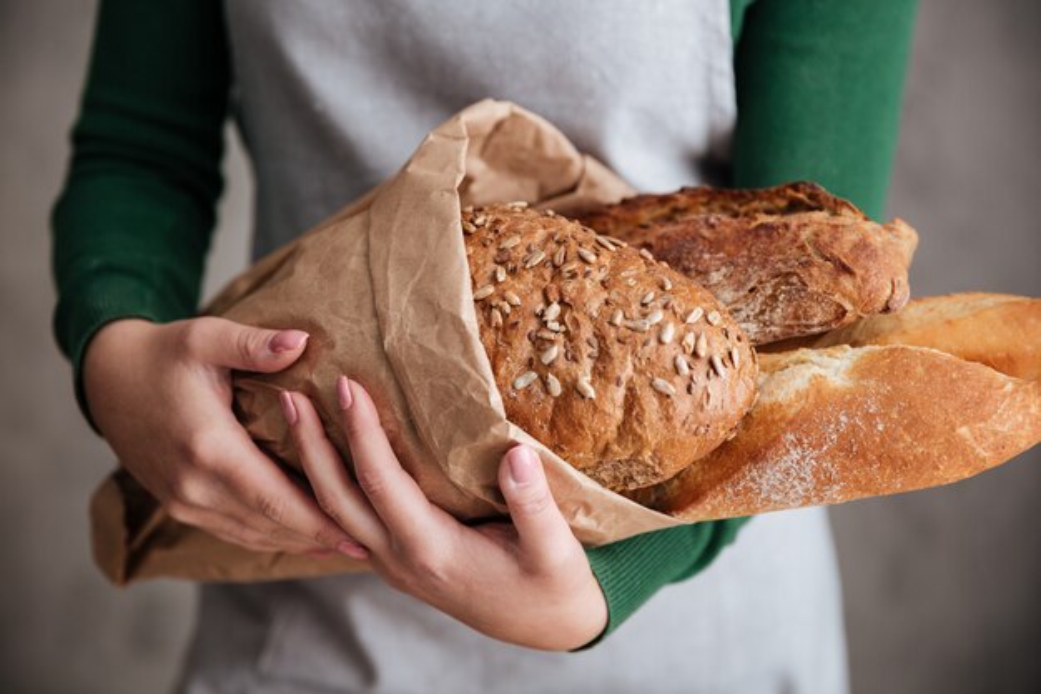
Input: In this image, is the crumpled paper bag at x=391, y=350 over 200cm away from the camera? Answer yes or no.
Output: No
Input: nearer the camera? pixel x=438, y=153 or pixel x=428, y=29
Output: Pixel x=438, y=153
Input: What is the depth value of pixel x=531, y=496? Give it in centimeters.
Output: 68.1cm
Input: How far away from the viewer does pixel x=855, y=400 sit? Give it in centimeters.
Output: 69.1cm
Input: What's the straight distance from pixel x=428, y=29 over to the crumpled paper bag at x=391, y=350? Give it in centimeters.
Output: 26.1cm
